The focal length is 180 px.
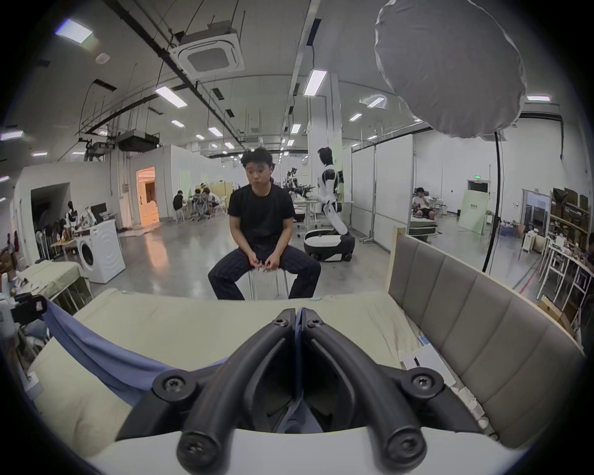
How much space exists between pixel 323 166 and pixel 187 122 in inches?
251.14

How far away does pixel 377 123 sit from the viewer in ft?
18.729

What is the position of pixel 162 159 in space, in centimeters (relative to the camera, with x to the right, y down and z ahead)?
(-498.5, -292.2, 485.4)

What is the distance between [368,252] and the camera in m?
2.733

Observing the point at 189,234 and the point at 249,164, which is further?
the point at 189,234

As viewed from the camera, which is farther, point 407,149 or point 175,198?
point 175,198

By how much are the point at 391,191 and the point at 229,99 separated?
615.6cm

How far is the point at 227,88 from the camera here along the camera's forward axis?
13.561ft

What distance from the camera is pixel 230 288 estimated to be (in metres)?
1.097

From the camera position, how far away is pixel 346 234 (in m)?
2.440

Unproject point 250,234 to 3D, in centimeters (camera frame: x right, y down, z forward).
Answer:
(-34.6, -2.2, 126.9)

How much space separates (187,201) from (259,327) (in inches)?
252.63

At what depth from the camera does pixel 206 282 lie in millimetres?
1952

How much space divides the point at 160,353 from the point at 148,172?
7.544 m

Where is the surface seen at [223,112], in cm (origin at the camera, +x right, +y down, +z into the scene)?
(-284.4, -482.5, 528.7)

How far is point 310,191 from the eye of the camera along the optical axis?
2.323 metres

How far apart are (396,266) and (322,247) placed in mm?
1463

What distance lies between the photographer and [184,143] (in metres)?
5.726

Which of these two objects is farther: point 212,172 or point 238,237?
point 212,172

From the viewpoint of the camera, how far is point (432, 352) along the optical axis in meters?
0.427

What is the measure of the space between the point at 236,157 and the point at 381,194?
5987 mm

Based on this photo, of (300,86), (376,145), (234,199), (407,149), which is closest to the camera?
(234,199)

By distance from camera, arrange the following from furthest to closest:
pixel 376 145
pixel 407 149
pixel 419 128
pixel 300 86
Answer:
pixel 419 128, pixel 300 86, pixel 376 145, pixel 407 149
